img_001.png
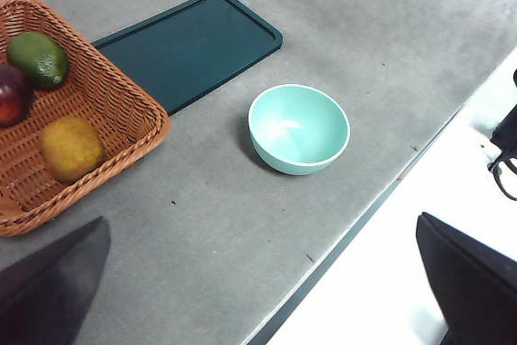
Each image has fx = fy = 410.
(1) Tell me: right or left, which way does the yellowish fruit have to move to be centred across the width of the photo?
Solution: right
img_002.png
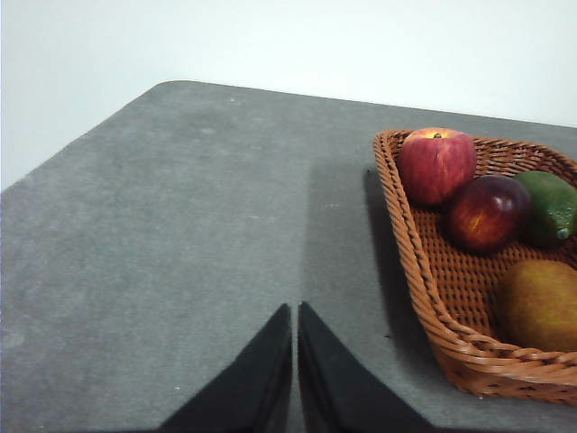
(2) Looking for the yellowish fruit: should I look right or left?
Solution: right
